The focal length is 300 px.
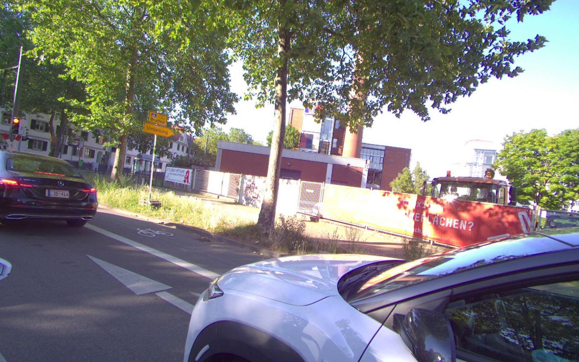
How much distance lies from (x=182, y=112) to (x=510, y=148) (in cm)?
2828

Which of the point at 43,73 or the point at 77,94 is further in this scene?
the point at 77,94

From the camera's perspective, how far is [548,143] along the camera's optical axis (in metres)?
23.6

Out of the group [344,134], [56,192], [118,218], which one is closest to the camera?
[56,192]

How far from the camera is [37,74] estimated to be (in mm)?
31137

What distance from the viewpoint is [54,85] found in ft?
93.7

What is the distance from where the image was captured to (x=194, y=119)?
20853 millimetres

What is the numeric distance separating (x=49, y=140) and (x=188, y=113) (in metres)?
43.6

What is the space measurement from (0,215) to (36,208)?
0.47 m

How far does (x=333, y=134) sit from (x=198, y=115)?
4648 centimetres

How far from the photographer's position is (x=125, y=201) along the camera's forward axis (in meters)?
11.1

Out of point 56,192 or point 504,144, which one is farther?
point 504,144

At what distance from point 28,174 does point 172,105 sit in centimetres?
1391

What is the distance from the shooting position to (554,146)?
23.2 meters

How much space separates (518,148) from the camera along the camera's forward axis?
25985mm

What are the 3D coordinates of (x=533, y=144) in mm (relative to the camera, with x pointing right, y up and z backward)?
(20057, 3566, -24593)

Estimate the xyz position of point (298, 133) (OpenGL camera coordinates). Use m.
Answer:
(1.34, 9.64, -53.35)

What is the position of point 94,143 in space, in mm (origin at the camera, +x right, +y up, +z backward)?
(-37615, 8358, -57143)

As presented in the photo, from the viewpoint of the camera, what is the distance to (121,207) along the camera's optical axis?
1041cm

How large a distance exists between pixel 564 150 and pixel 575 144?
104 centimetres

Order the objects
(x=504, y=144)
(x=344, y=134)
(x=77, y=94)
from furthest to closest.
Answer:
1. (x=344, y=134)
2. (x=77, y=94)
3. (x=504, y=144)

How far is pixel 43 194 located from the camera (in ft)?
17.8

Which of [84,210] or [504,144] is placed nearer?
[84,210]
